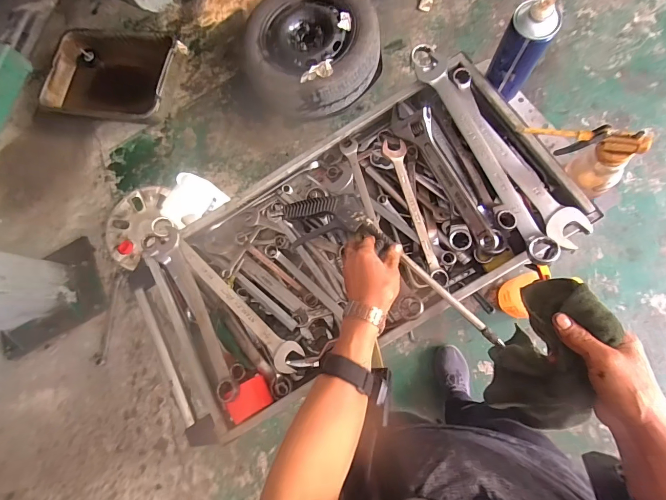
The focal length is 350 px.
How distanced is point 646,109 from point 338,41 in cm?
106.2

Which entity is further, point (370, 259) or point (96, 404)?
point (96, 404)

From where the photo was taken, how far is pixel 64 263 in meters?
1.398

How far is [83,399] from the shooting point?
1343mm

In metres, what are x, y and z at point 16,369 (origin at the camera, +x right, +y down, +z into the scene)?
(-1.259, 0.475, 1.404)

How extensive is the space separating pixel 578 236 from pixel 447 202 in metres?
0.905

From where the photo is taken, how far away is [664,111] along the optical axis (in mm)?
1125

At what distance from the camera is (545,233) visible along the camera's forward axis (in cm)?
49.2

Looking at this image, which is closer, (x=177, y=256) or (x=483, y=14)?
(x=177, y=256)

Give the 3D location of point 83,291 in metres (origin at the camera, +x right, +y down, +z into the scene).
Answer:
(-1.026, 0.172, 1.452)

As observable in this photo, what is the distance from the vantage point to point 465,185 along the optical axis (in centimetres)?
54.3

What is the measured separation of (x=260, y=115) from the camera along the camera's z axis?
1485 mm

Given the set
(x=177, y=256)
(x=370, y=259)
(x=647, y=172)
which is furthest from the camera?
(x=647, y=172)

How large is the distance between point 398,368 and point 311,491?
35.52 inches

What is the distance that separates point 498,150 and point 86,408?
1.607 m

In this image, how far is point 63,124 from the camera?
160.7 cm

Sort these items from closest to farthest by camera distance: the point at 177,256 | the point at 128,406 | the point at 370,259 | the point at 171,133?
the point at 370,259
the point at 177,256
the point at 128,406
the point at 171,133

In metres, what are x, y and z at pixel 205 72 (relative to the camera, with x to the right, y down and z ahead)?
(-0.538, -0.748, 1.489)

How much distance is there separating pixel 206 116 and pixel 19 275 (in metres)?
0.921

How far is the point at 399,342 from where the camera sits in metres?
1.182

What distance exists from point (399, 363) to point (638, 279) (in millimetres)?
796

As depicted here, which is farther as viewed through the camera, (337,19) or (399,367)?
(337,19)

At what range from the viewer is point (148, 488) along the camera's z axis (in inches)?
46.51
